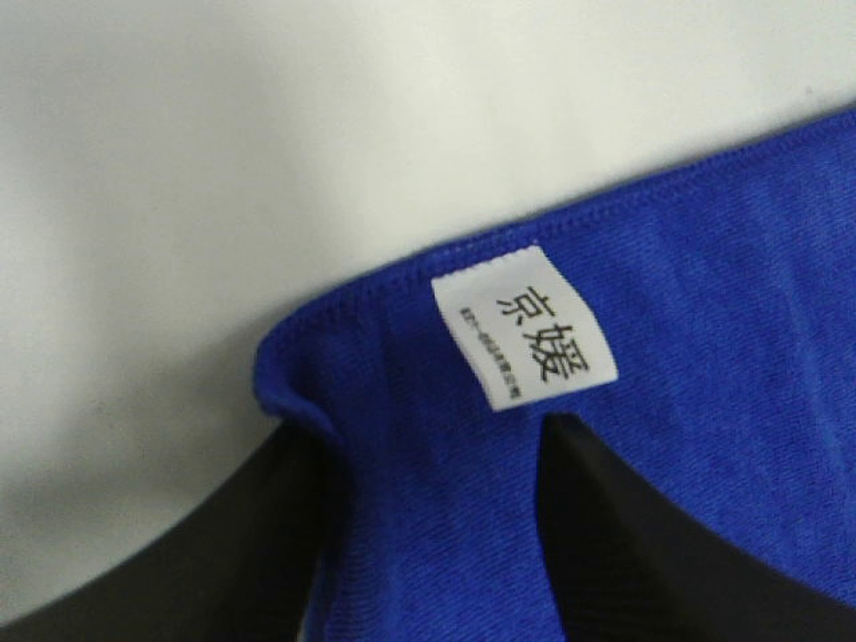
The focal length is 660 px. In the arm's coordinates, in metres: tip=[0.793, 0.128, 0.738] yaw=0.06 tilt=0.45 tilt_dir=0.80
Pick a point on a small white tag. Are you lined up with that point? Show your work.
Small white tag: at (527, 333)
Going straight down, the gripper lands at: (413, 454)
Offset right in the picture ≈ 0.021 m
Offset up in the picture ≈ 0.024 m
Picture right, in the arm's axes = (cos(yaw), sin(yaw)) = (cos(0.06), sin(0.06)) = (0.998, 0.060)
Picture up, in the arm's axes = (-sin(yaw), cos(yaw)) = (-0.060, 0.998)
Move = offset right · picture right + offset up · picture up = 0.021 · (0.998, 0.060) + 0.024 · (-0.060, 0.998) = (0.020, 0.025) m
New position = tip + move = (0.793, 0.128) + (0.020, 0.025) = (0.813, 0.153) m
Distance to move = √(0.020² + 0.025²) = 0.032 m
Lined up (within 0.02 m)? 0.032 ≥ 0.02, so no
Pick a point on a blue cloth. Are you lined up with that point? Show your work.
Blue cloth: at (712, 268)
Going straight down, the gripper lands at: (413, 454)
Offset right in the picture ≈ 0.073 m
Offset up in the picture ≈ 0.037 m
Picture right, in the arm's axes = (cos(yaw), sin(yaw)) = (cos(0.06), sin(0.06)) = (0.998, 0.060)
Picture up, in the arm's axes = (-sin(yaw), cos(yaw)) = (-0.060, 0.998)
Move = offset right · picture right + offset up · picture up = 0.073 · (0.998, 0.060) + 0.037 · (-0.060, 0.998) = (0.071, 0.041) m
New position = tip + move = (0.793, 0.128) + (0.071, 0.041) = (0.864, 0.169) m
Distance to move = √(0.071² + 0.041²) = 0.082 m
Lined up (within 0.02 m)? 0.082 ≥ 0.02, so no
